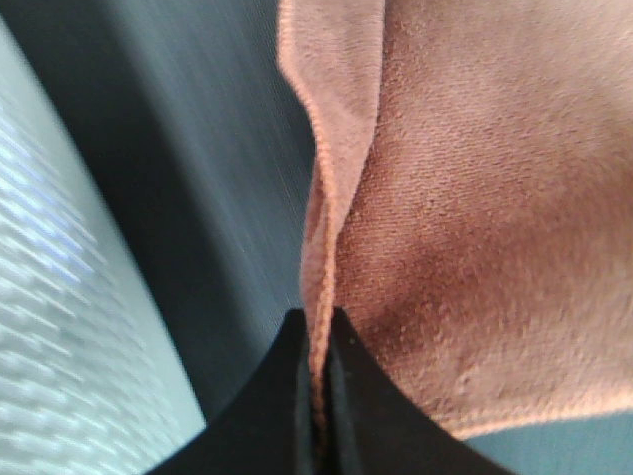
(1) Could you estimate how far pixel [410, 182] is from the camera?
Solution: 7.1in
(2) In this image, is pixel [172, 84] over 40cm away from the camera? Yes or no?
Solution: no
